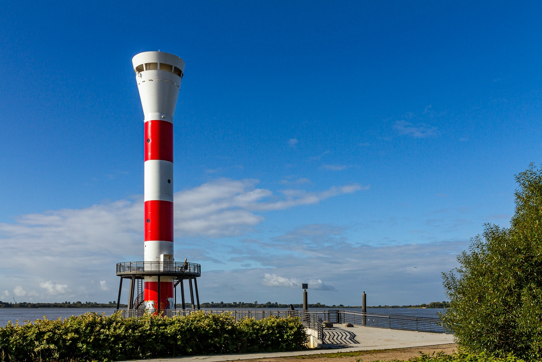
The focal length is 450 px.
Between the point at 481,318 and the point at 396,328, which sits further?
the point at 396,328

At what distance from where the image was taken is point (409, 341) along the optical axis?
71.9ft

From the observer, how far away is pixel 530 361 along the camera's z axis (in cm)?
1052

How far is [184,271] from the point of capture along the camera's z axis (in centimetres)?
3269

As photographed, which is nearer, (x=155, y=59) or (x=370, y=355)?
(x=370, y=355)

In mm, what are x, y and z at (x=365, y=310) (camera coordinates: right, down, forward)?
(8141, 11099, 38750)

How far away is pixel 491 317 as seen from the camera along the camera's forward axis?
36.9 ft

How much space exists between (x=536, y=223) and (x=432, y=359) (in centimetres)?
430

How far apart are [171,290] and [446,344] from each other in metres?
20.2

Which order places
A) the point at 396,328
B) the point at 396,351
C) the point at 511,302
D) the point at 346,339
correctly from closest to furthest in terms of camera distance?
the point at 511,302 → the point at 396,351 → the point at 346,339 → the point at 396,328

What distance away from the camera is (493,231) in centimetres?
1285

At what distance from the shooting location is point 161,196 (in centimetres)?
3266

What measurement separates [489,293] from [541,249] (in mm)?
1683

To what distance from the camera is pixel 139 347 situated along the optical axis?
653 inches

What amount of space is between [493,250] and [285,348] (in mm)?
10055

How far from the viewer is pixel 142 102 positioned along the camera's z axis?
34188mm

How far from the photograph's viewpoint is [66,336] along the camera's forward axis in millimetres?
15438

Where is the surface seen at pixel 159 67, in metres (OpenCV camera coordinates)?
(-8.42, -8.55, 34.06)

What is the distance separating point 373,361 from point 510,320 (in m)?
3.98

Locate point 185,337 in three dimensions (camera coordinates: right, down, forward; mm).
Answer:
(-3308, 6061, 17484)

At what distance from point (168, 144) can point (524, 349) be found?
27.6 m

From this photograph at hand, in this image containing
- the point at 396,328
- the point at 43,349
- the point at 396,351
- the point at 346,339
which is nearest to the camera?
the point at 43,349
